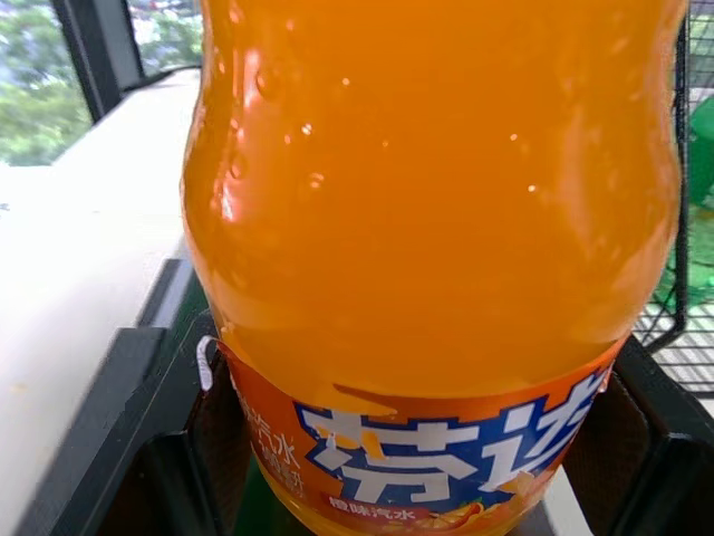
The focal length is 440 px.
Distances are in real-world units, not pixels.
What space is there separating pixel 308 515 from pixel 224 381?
0.025 metres

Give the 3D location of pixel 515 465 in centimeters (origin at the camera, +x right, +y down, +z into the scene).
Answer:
(2.2, 2.7, 6.0)

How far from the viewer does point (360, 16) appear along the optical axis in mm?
43

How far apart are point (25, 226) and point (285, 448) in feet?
1.099

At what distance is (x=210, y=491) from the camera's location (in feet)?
0.213

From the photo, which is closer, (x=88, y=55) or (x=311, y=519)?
(x=311, y=519)

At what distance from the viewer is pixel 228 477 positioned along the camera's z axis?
7.0 centimetres

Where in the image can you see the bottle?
(435, 223)

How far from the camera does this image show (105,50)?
30.40 inches

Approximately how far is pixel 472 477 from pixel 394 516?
1.3 centimetres

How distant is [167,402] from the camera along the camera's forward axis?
0.062 meters

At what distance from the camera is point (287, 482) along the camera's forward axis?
0.066 meters

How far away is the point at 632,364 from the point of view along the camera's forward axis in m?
0.067

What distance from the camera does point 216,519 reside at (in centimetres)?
6.7

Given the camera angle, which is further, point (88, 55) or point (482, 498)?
point (88, 55)

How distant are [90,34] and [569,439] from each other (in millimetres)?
934

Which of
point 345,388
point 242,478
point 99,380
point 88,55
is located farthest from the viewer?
point 88,55

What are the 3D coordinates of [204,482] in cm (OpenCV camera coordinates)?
(-2.2, 3.1, 6.4)
